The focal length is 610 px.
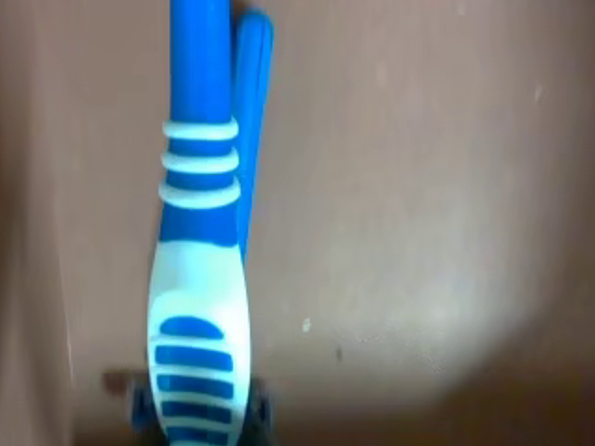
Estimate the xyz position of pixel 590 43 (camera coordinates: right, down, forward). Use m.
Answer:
(0.076, -0.047, 0.171)

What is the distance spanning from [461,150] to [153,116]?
0.084 m

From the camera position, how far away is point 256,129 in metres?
0.155

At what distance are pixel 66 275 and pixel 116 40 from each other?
64mm

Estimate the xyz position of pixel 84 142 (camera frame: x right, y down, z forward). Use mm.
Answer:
(-55, -21, 151)

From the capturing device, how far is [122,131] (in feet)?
0.502

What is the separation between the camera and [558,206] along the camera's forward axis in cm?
18.4

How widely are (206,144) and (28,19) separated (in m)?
0.098

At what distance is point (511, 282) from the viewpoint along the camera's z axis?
18.9 cm

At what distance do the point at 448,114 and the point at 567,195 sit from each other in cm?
4.4

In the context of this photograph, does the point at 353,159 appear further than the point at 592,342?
No

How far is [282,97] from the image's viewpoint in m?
0.161

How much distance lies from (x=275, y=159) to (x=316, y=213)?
0.76 inches

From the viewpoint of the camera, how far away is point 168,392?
0.245ft

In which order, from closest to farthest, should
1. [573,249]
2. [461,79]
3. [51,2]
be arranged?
[51,2], [461,79], [573,249]

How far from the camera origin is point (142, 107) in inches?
6.01

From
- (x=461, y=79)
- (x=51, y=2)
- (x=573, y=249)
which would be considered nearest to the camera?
(x=51, y=2)

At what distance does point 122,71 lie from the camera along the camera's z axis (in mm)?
149

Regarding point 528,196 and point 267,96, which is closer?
point 267,96

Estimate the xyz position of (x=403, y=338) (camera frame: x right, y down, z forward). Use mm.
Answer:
(31, 35, 188)

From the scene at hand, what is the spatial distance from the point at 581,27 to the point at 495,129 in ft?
0.108

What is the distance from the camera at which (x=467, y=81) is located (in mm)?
168

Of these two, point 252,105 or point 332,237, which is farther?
point 332,237
